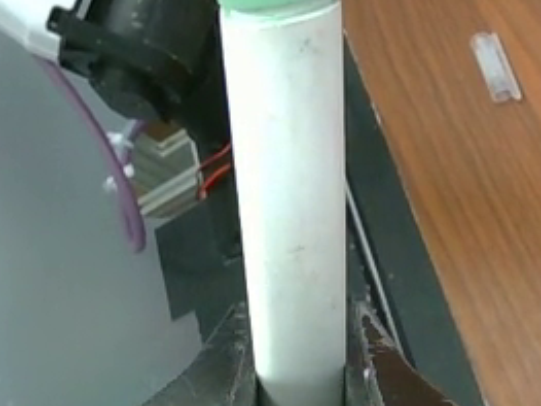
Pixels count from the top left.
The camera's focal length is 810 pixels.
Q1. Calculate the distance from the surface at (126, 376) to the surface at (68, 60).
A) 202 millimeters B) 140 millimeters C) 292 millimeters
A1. A

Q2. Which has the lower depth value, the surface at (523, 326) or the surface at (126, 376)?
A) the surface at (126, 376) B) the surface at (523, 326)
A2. B

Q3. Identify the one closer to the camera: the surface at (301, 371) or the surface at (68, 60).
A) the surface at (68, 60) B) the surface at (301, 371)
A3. B

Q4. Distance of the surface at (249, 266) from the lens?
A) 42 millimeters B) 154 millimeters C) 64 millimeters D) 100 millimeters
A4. D

